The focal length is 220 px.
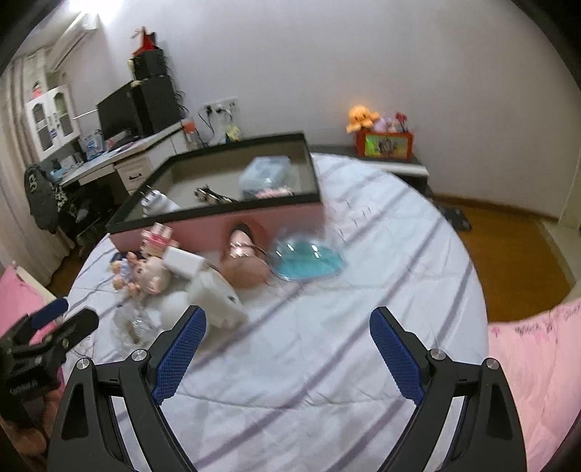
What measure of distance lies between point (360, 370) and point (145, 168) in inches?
52.04

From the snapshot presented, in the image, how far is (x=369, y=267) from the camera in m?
0.202

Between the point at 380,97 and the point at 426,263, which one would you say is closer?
the point at 426,263

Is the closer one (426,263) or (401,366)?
(401,366)

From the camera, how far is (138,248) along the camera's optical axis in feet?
0.800

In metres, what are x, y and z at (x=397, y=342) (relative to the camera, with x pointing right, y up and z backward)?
(0.045, -0.038, -0.077)

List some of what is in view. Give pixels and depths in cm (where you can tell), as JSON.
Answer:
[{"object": "dark hair clip", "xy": [210, 194], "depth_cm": 31.5}, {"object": "blue-tinted clear dish", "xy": [309, 261]}, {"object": "rose-gold cylinder", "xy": [241, 261], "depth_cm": 18.5}]

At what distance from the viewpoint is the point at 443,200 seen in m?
1.395

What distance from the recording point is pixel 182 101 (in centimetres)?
119.7

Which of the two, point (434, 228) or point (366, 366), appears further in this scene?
point (434, 228)

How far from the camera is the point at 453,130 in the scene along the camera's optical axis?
1.033 m

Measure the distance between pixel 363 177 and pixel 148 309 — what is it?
34.2cm

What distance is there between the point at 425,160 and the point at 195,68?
1666 millimetres

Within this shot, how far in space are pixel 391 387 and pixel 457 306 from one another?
97mm

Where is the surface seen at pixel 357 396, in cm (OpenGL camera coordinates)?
(4.7, -9.9, -12.2)

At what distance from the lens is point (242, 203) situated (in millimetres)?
209

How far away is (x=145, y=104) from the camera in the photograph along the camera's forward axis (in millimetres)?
912

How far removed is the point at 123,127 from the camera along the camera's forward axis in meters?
1.173
